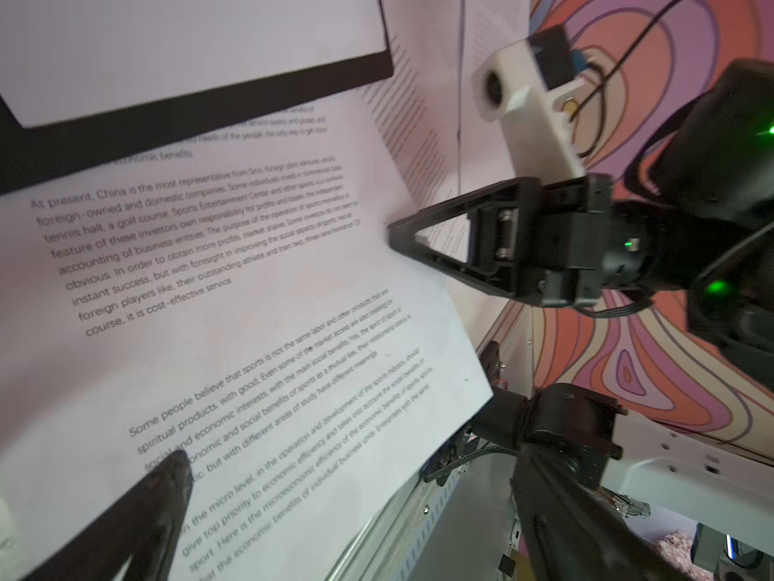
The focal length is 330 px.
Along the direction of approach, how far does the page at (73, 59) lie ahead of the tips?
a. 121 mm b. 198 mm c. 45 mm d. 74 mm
d

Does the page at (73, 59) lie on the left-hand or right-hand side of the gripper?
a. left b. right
a

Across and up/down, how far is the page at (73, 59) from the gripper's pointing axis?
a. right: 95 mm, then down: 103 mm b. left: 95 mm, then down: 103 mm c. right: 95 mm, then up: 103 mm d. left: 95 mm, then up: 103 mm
d

